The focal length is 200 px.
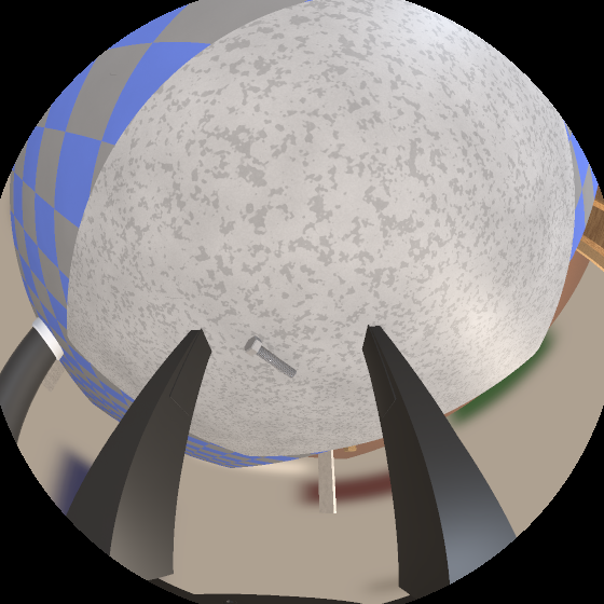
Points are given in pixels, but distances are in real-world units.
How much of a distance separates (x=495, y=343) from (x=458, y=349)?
0.054 metres

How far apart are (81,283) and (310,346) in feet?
0.579

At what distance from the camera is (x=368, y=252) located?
0.076 meters

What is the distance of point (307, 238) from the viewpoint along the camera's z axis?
0.073 meters

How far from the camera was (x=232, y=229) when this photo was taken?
0.070 meters

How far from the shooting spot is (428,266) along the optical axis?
0.078 meters

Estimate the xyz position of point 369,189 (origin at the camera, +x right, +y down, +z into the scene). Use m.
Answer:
(0.024, -0.041, 0.061)

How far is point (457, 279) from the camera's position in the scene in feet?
0.265

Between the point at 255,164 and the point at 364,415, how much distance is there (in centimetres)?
21.1

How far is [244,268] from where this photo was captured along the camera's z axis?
8.0 centimetres

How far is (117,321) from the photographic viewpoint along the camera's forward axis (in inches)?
4.00

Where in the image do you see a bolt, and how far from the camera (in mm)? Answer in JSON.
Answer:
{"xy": [268, 356], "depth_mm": 102}

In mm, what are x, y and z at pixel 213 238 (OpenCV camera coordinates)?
(-36, -26, 72)

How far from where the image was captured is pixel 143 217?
0.064 meters

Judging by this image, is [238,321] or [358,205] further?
[238,321]

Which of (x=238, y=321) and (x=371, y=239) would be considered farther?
(x=238, y=321)

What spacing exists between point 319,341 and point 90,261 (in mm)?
157

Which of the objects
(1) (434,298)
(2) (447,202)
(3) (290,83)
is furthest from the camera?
(1) (434,298)
